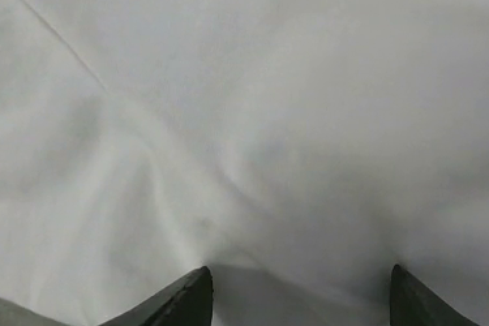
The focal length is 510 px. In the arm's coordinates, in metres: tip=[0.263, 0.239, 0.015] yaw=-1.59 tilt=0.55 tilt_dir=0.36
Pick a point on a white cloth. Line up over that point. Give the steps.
White cloth: pixel (299, 102)
Where the gripper would land: (300, 281)
Error right in the picture ≈ 0.000 m
Error up in the picture ≈ 0.052 m
Picture right, in the arm's axes = (cos(yaw), sin(yaw)) = (cos(-1.59), sin(-1.59)) = (-0.019, -1.000)
Picture up, in the arm's axes = (-sin(yaw), cos(yaw)) = (1.000, -0.019)
Move = error right * picture right + error up * picture up = 0.000 * (-0.019, -1.000) + 0.052 * (1.000, -0.019) = (0.052, -0.001) m
Goal = tip + move = (0.263, 0.239) + (0.052, -0.001) = (0.315, 0.238) m
Length of the move = sqrt(0.052^2 + (-0.001)^2) = 0.052 m
Lined up before moving (within 0.02 m)? 0.052 >= 0.02, so no
